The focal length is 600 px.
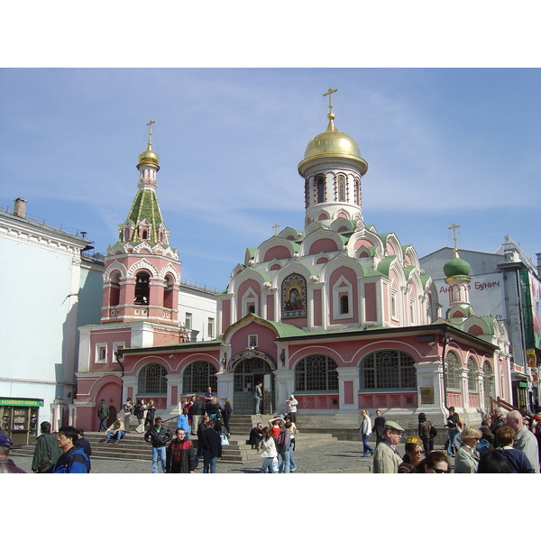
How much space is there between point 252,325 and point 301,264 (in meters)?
3.58

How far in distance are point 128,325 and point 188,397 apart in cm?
668

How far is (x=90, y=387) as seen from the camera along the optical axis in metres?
28.8

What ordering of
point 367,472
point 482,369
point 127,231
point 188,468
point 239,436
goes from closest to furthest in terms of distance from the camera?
point 188,468
point 367,472
point 239,436
point 482,369
point 127,231

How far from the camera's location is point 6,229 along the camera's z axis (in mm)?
28250

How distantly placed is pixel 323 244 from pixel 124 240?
409 inches

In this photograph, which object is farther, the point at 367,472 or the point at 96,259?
the point at 96,259

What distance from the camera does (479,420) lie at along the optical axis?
22047 millimetres

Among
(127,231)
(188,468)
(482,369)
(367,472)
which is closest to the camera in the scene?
(188,468)

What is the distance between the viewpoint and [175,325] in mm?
30000

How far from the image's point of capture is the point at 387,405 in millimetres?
20375

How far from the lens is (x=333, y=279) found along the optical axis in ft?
81.5

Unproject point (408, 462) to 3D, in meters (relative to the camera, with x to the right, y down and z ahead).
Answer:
(1.49, 2.06, 6.49)

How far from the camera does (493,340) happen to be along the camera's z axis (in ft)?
91.9

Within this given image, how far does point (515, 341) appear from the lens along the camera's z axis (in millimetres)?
39688

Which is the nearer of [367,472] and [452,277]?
[367,472]

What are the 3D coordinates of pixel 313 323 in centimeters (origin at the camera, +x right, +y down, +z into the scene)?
(175, 215, 2469)

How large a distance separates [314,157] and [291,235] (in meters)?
4.21

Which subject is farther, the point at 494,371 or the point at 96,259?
the point at 96,259

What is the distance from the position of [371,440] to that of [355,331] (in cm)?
366

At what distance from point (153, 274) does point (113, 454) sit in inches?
510

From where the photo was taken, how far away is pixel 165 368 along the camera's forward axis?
25.7m

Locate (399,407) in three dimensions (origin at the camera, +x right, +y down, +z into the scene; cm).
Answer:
(432, 456, 2017)
